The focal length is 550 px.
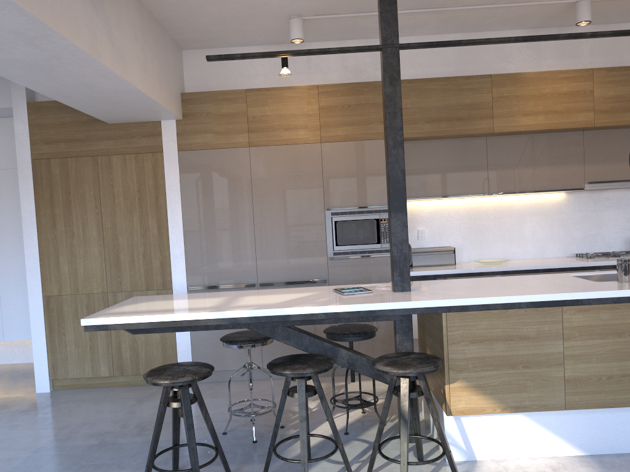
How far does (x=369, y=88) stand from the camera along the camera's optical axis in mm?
4526

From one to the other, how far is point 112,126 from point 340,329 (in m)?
2.63

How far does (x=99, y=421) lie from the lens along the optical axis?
390 centimetres

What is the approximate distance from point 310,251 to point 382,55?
1.91 meters

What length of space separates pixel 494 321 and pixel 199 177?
9.04 ft

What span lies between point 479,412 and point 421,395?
40cm

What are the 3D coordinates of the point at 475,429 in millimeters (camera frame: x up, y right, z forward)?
(-1004, 869, 2960)

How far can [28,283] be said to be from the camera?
4.64m

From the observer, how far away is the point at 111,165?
4.59 metres

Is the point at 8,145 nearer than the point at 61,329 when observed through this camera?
No

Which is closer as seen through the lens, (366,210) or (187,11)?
(187,11)

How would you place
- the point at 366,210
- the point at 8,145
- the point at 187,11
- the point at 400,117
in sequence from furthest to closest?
the point at 8,145
the point at 366,210
the point at 187,11
the point at 400,117

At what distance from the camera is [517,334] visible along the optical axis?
112 inches

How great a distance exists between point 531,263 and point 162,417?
334 cm

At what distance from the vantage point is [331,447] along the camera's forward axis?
3241mm

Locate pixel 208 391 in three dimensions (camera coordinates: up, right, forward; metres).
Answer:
(-1.20, -0.87, 4.45)

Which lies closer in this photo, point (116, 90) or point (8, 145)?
point (116, 90)

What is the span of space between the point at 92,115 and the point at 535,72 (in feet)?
11.7

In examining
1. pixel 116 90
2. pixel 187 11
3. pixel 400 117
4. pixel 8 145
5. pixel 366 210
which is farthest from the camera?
pixel 8 145

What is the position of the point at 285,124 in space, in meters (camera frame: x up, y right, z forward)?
(1.00, -0.24, 4.55)

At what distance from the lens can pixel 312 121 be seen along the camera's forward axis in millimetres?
4546

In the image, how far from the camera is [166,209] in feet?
15.1

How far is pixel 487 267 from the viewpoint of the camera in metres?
4.60
